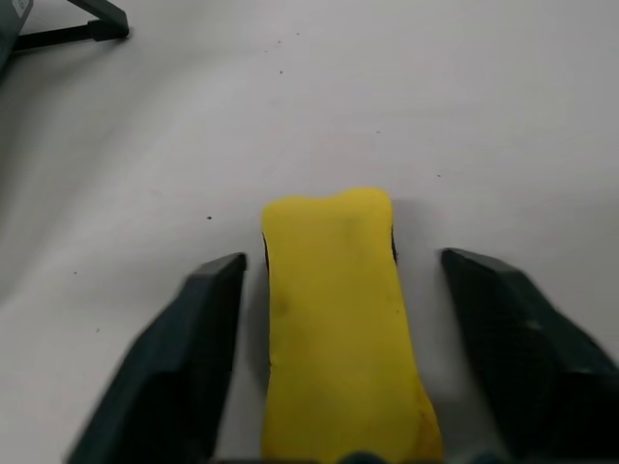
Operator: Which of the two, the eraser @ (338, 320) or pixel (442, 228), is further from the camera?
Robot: pixel (442, 228)
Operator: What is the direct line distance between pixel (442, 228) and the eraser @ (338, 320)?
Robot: about 4.7 cm
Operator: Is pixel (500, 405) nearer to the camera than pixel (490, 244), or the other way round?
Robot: pixel (500, 405)
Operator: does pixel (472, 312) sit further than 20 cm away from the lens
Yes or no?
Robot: no
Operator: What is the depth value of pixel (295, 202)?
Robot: about 10.3 cm
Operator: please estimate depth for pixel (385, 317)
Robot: about 8.8 cm
